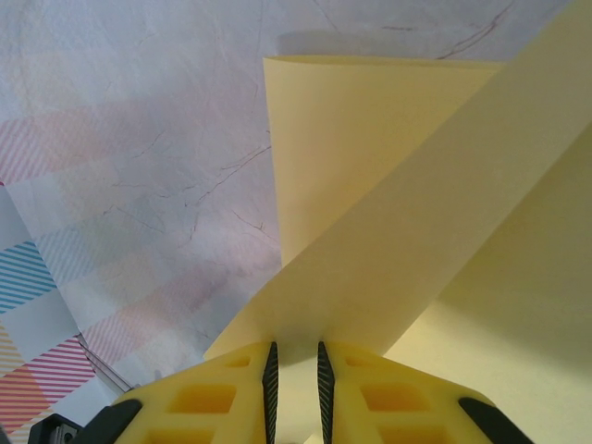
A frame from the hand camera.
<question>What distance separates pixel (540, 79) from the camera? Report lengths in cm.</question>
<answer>6.2cm.</answer>
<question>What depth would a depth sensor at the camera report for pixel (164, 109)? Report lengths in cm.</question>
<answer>14.8cm.</answer>
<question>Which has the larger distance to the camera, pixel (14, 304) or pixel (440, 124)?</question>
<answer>Pixel (14, 304).</answer>
